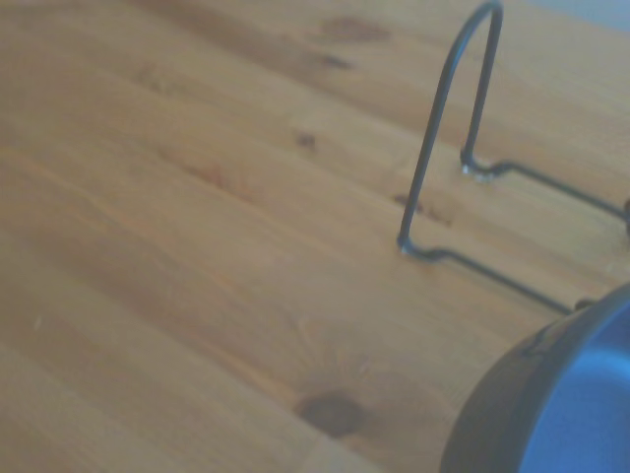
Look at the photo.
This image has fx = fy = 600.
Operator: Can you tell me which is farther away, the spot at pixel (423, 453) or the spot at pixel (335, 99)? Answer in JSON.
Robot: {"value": "spot at pixel (335, 99)"}
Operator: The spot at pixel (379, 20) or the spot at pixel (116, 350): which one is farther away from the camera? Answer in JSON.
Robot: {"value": "spot at pixel (379, 20)"}
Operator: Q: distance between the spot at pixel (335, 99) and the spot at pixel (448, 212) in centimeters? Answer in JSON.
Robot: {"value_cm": 11.4}
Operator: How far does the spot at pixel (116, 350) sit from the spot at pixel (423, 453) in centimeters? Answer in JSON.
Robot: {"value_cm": 15.4}
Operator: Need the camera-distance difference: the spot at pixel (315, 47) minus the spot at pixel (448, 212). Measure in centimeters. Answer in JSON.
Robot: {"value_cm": 8.7}
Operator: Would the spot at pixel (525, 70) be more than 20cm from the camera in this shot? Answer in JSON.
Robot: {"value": true}
